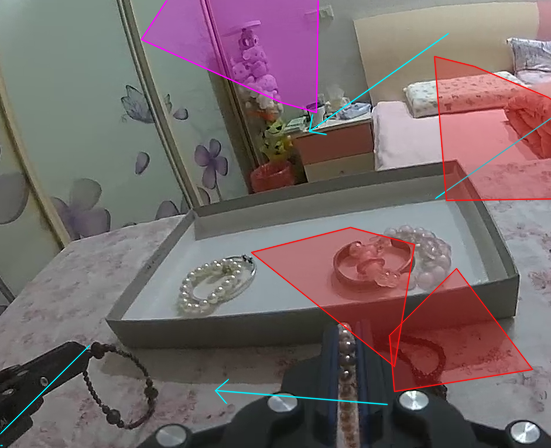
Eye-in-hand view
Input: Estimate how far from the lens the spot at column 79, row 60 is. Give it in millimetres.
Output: 1154 mm
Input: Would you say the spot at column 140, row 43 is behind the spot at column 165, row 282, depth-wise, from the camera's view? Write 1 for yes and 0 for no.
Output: 1
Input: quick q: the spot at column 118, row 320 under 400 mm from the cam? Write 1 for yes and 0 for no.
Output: 1
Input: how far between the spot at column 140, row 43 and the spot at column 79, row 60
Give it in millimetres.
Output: 374 mm
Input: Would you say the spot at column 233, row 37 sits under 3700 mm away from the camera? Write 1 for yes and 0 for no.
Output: 1
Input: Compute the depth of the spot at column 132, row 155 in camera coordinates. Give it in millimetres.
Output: 1439 mm
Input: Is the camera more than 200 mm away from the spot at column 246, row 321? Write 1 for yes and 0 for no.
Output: 1
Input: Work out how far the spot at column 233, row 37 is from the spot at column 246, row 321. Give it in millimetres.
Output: 2261 mm
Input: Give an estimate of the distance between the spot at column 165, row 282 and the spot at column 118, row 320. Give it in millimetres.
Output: 102 mm
